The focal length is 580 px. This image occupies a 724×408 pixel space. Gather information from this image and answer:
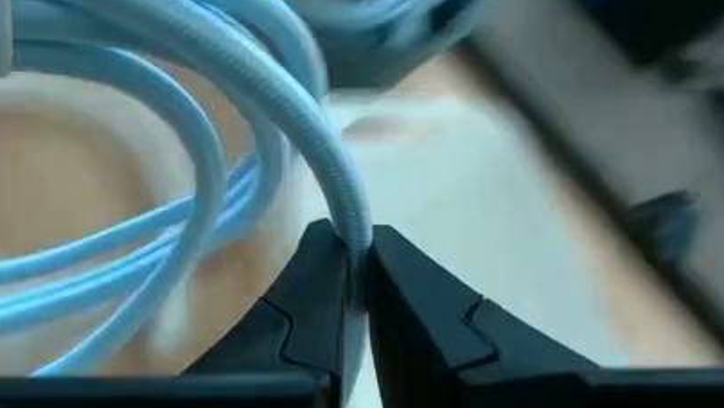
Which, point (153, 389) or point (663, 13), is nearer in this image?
point (153, 389)

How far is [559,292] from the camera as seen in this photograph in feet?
1.035

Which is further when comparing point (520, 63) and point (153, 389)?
point (520, 63)

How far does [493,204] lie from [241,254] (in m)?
0.141

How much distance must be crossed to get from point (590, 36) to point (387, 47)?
8.847ft

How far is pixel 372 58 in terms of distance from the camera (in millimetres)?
341

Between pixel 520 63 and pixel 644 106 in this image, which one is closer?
pixel 520 63

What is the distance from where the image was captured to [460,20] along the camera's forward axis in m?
0.390

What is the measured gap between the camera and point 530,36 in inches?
97.31

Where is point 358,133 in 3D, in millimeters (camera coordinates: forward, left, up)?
(297, 2, 36)

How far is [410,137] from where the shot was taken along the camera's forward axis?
12.34 inches

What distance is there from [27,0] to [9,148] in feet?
0.754

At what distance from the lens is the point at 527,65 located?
2.358m

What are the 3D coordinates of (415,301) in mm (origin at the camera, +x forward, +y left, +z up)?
(79, -7, -13)

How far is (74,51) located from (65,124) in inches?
9.07

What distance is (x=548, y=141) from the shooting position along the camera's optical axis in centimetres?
47.2

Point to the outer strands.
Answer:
[345,218]

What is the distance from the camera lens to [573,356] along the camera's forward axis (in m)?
0.067
